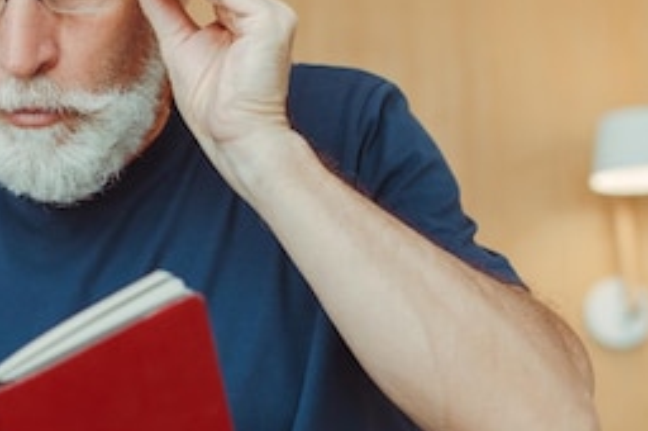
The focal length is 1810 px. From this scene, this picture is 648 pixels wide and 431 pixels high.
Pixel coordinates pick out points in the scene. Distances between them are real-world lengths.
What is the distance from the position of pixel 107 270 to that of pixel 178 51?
0.19 m

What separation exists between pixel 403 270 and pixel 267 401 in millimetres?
186

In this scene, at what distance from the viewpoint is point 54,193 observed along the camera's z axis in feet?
4.39

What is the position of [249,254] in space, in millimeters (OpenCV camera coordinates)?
(-55, 29, 1332)

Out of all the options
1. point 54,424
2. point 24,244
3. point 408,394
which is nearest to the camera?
point 54,424

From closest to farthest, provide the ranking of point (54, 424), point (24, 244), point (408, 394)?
point (54, 424), point (408, 394), point (24, 244)

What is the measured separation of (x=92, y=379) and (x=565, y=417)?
0.37m

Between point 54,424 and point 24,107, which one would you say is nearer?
point 54,424

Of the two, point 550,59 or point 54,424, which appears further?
point 550,59

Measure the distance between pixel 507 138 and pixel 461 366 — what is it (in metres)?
2.02

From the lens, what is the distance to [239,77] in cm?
119

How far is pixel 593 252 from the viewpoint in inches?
123

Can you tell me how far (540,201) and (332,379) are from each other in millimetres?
1866

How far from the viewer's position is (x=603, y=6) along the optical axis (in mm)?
3193

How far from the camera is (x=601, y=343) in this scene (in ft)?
10.1

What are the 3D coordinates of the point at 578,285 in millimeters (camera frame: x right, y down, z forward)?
(427, 118, 3099)

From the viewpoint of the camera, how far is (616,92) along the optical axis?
3.17 m

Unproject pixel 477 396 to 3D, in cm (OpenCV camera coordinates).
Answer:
(9, 11, 114)

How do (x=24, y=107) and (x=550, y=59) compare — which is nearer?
(x=24, y=107)

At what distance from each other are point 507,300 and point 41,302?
36 centimetres

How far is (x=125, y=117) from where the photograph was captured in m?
1.34

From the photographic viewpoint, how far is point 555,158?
10.3ft

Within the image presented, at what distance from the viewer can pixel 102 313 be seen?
2.98 ft
